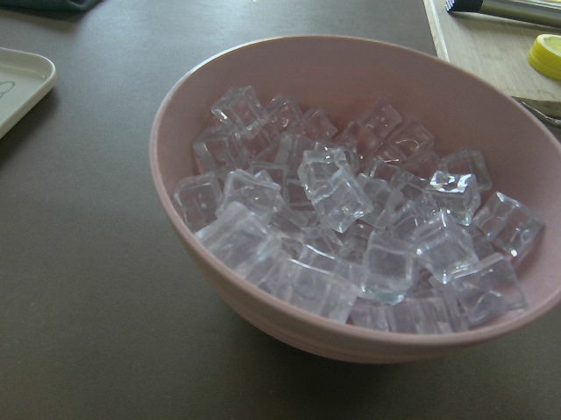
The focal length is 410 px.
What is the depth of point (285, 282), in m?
0.166
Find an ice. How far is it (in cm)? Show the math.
Pixel: (507, 222)
Opposite edges: (484, 204), (531, 244)
Size in the image = √((531 - 484)² + (244 - 204)²) = 62 px
True size ≈ 3.0 cm
Depth = focal length × true size / size in the image = 410 × 3.0 / 62 = 19.8 cm
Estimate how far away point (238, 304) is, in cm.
16.1
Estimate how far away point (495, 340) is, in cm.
24.1
